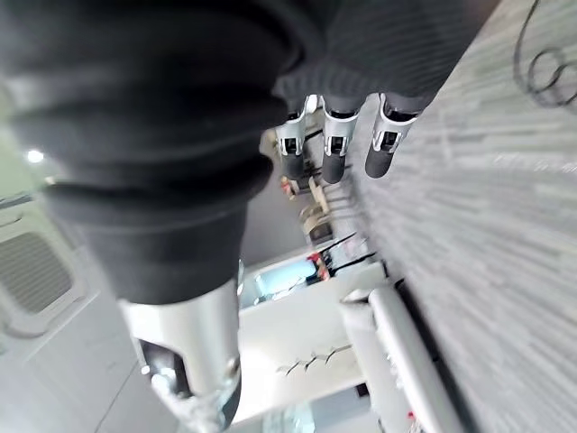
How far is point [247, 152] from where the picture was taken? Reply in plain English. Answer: The distance between the lens and point [247, 152] is 0.065 meters.
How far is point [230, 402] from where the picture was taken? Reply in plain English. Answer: The distance between the lens and point [230, 402] is 0.097 meters.
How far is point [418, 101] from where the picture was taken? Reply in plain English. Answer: The distance between the lens and point [418, 101] is 0.096 meters.
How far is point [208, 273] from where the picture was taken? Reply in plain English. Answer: The distance between the lens and point [208, 273] is 0.075 meters.
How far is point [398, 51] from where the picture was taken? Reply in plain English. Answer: The distance between the lens and point [398, 51] is 0.071 meters.
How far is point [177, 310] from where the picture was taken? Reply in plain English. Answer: The distance between the lens and point [177, 310] is 0.077 meters.
